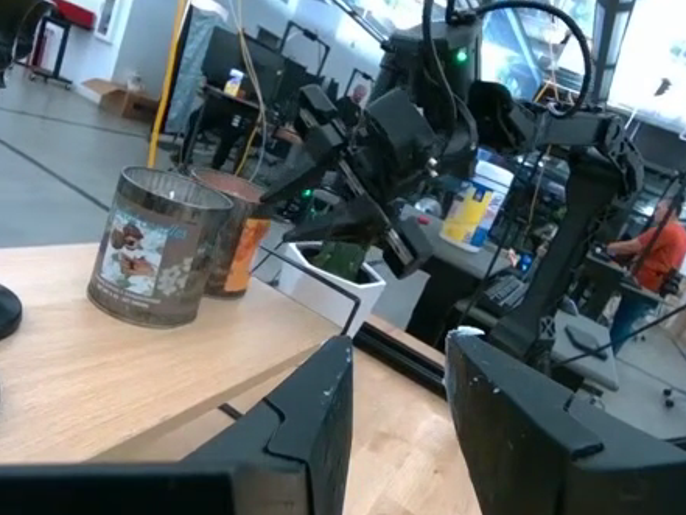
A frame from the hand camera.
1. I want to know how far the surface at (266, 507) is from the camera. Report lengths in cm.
4 cm
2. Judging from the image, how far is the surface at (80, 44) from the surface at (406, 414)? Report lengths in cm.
607 cm
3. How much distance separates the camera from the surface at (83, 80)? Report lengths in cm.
547 cm
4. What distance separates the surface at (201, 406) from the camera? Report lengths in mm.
288 mm
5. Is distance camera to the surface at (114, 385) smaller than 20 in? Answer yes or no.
yes
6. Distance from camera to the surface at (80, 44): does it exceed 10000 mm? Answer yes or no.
no
